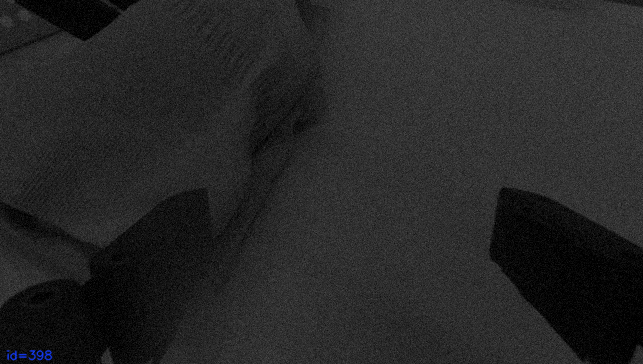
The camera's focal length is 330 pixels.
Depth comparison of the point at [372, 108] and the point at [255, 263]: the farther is the point at [372, 108].
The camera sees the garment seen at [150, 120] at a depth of 158 millimetres.
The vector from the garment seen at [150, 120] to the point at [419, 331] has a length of 155 millimetres.
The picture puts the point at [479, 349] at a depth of 131 millimetres.
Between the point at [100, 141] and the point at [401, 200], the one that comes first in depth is the point at [100, 141].
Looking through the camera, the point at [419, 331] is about 137 millimetres away.
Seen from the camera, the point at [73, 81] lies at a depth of 145 millimetres.
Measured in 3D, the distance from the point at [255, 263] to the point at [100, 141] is 89 millimetres.
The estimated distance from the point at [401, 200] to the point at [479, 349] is 77 millimetres.
